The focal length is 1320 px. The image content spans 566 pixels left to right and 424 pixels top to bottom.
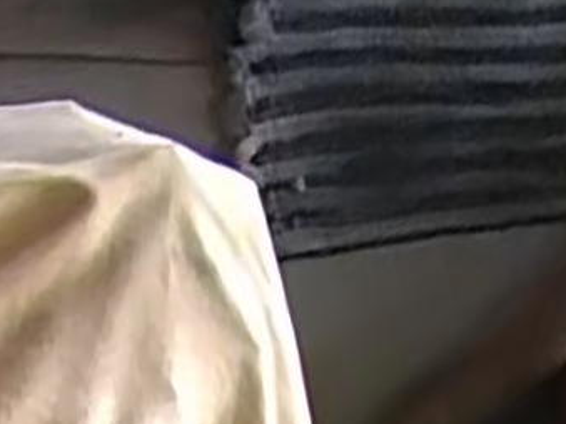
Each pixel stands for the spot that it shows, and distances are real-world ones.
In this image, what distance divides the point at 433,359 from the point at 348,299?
0.270ft

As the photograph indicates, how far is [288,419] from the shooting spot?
567 mm

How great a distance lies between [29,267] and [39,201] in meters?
0.029

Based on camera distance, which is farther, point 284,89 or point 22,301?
point 284,89

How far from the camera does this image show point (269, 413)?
54.7 cm

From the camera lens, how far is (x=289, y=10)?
869 millimetres

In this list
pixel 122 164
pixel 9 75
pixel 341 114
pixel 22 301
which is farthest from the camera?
pixel 341 114

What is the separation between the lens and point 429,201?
966 millimetres

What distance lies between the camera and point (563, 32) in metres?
0.989

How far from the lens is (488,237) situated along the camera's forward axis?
3.210 feet

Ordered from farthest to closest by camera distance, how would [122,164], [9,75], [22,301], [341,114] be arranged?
1. [341,114]
2. [9,75]
3. [122,164]
4. [22,301]

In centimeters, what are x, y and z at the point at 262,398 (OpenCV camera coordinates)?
(-0.8, 7.7, 54.1)

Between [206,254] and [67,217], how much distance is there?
2.33 inches

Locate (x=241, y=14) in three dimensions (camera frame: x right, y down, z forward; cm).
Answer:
(-2.7, -12.8, 86.3)

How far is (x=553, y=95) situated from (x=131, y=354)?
570 mm

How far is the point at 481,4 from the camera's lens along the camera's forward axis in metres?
0.955

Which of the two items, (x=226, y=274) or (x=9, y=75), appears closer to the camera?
(x=226, y=274)

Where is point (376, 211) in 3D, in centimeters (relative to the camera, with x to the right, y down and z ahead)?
(6.8, -0.1, 95.9)

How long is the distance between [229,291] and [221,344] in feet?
0.081

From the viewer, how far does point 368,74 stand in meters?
0.921

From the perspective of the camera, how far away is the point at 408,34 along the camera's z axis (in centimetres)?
93.0

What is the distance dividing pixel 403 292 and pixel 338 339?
6.0 centimetres

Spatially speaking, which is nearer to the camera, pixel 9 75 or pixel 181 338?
pixel 181 338
